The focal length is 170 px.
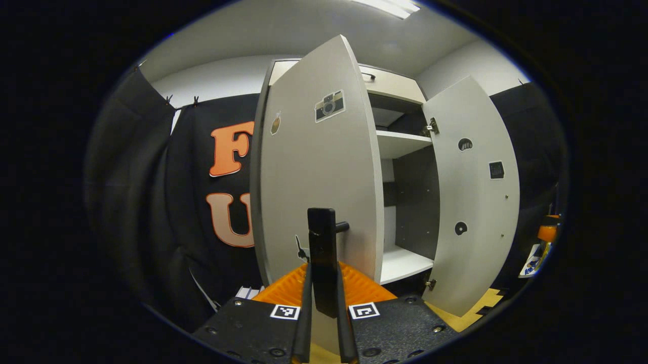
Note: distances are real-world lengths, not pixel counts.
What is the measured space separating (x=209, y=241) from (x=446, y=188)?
1.216ft

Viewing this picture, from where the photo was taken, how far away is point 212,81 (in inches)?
9.04

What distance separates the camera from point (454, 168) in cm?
12.1

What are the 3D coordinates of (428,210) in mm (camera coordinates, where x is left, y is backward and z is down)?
(-132, -169, 37)

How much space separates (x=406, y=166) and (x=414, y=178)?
0.085ft

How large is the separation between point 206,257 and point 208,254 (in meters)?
0.011

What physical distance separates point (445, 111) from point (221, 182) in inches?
13.26

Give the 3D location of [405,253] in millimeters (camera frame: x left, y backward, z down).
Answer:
(-120, -192, 114)

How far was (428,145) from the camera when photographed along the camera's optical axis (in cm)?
16.0

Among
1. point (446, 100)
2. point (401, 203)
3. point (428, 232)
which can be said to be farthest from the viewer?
point (401, 203)

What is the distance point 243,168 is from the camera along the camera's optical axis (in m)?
0.249

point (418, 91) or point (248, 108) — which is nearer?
point (418, 91)

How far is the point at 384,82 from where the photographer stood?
0.480ft

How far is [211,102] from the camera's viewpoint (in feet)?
0.786

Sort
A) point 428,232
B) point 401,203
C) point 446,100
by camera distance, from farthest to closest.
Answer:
point 401,203 → point 428,232 → point 446,100

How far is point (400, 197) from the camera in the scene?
232 mm

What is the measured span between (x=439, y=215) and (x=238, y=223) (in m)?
0.296

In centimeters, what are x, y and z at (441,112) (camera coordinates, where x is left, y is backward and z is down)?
(-12.9, -12.4, -8.8)

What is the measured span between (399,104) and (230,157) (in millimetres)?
275

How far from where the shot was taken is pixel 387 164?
246mm

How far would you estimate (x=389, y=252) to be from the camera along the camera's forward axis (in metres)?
0.210

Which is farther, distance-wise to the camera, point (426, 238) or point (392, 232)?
point (392, 232)
